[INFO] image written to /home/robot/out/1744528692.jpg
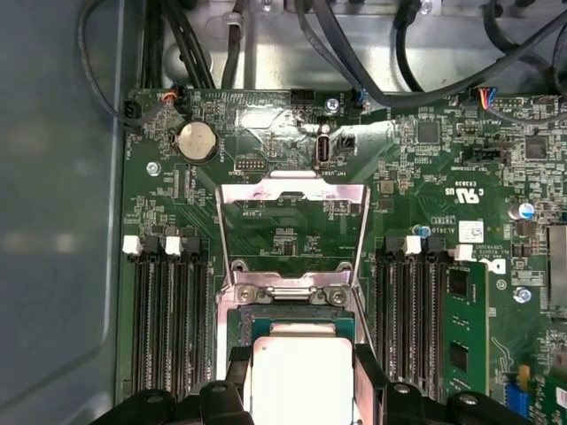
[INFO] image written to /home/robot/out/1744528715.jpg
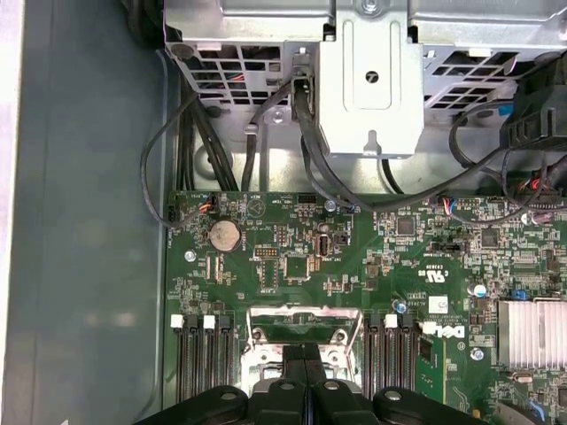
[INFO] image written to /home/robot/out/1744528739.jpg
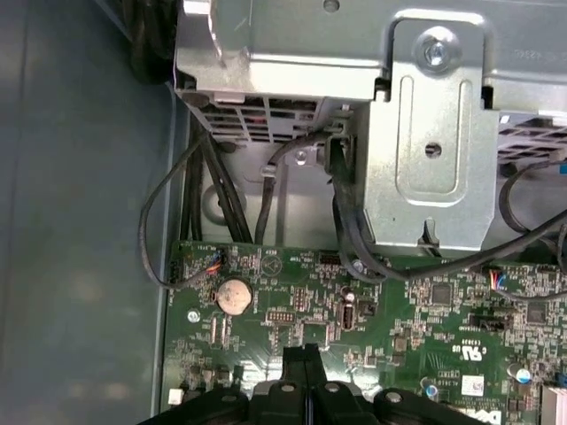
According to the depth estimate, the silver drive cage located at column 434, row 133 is 12.8 centimeters from the camera.
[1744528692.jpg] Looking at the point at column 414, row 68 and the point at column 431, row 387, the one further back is the point at column 414, row 68.
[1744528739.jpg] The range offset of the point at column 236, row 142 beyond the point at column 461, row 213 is 9.4 centimeters.
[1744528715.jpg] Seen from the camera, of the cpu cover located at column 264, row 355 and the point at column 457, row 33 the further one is the cpu cover located at column 264, row 355.
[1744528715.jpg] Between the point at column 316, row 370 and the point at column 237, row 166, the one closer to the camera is the point at column 316, row 370.
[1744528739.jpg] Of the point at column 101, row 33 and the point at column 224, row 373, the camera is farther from the point at column 224, row 373.
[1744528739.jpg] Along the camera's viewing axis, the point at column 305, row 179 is 22.3 centimeters out.
